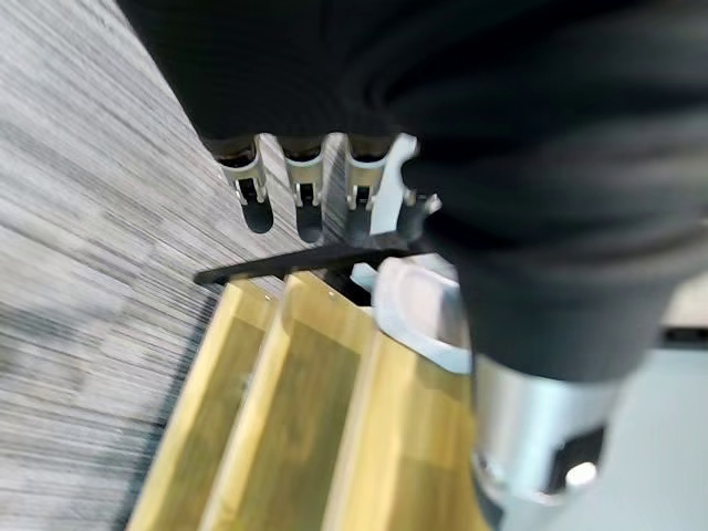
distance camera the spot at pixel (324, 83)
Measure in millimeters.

It's roughly 63 millimeters from the lens.

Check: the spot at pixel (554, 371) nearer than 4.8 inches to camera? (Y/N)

Y

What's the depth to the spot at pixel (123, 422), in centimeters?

Maybe 56.0 centimeters.

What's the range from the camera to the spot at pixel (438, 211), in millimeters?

Its depth is about 69 millimeters.

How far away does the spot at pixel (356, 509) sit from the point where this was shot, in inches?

Close to 12.7 inches.

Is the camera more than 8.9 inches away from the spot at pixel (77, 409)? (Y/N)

Y

